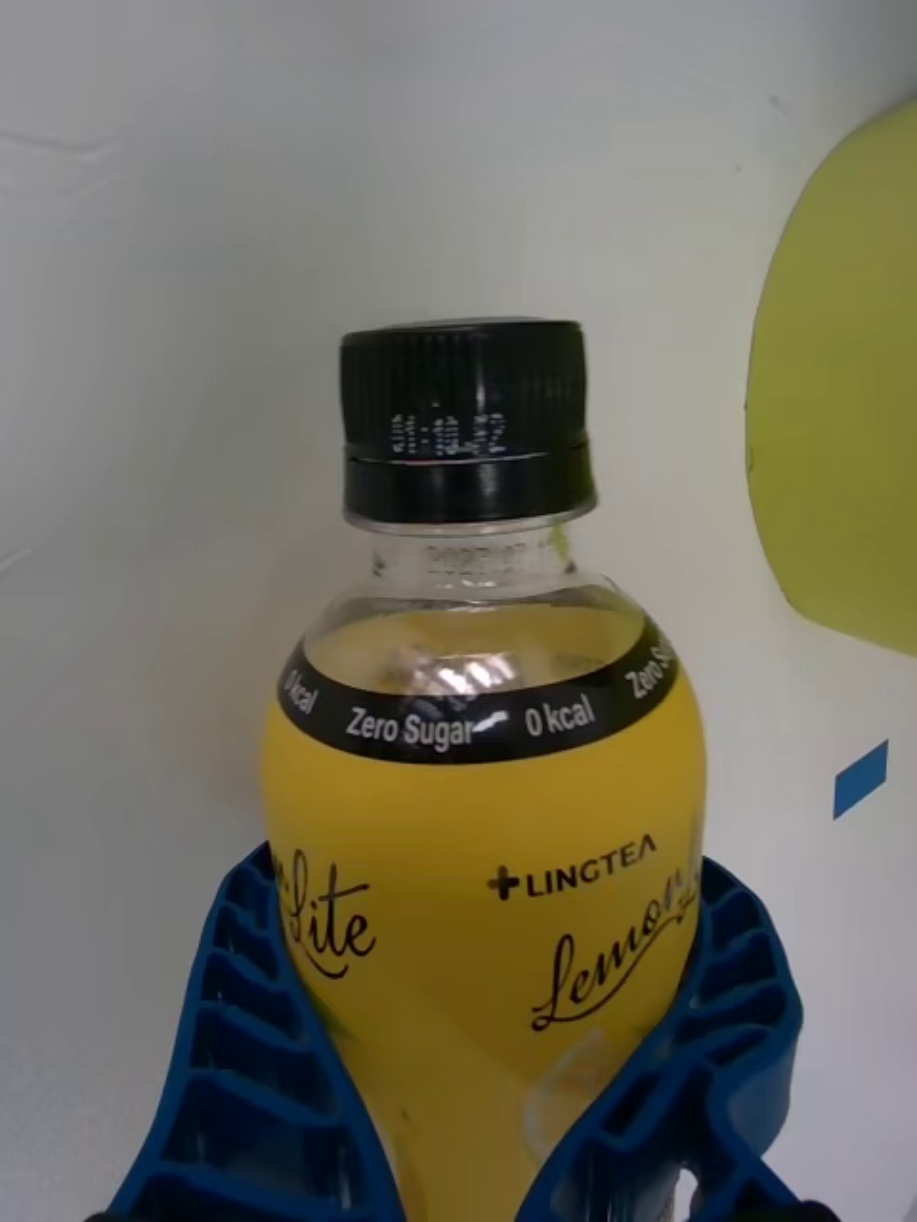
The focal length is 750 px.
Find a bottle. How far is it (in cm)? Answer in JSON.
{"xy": [486, 812], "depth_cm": 9.2}
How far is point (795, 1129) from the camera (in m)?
0.313
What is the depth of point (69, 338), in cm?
10.8
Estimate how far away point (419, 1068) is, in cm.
10.0
